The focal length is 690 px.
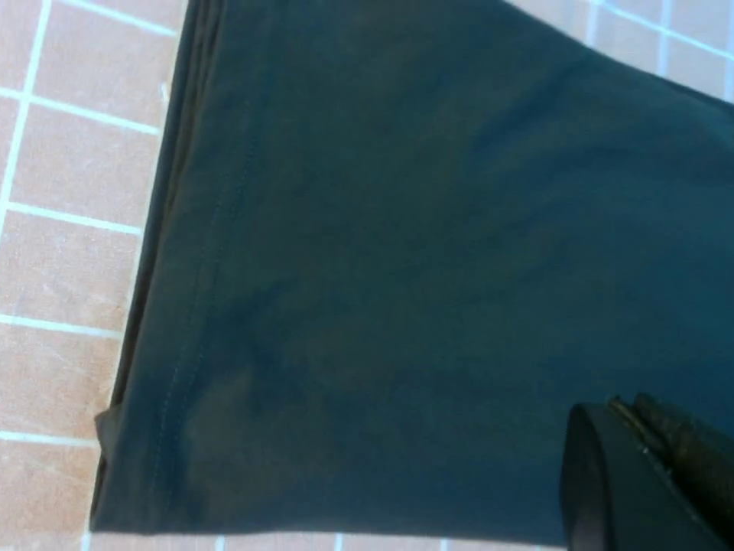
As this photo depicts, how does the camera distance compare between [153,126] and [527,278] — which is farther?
[527,278]

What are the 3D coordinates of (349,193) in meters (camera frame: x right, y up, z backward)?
(-0.007, 0.034, -0.287)

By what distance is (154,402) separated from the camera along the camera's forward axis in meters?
0.25

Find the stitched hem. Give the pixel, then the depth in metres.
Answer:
[189,321], 0.257 metres

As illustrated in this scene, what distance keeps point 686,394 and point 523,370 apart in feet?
0.29

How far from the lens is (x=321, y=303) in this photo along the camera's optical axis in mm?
279

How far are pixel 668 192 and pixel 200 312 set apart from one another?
23.3 cm

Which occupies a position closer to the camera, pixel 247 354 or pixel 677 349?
pixel 247 354

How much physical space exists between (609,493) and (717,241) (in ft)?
0.96

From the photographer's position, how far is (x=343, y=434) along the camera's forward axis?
267 millimetres

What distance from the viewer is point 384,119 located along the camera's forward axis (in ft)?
0.97

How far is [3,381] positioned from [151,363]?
49mm

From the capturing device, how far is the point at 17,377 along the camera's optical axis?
0.788ft

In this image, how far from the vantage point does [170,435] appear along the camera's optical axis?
0.820 feet

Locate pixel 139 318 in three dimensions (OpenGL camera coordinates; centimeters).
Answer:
(-8.5, -1.6, -25.7)

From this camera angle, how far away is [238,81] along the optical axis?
27.5 centimetres

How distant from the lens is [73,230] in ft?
0.82

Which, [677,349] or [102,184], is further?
[677,349]
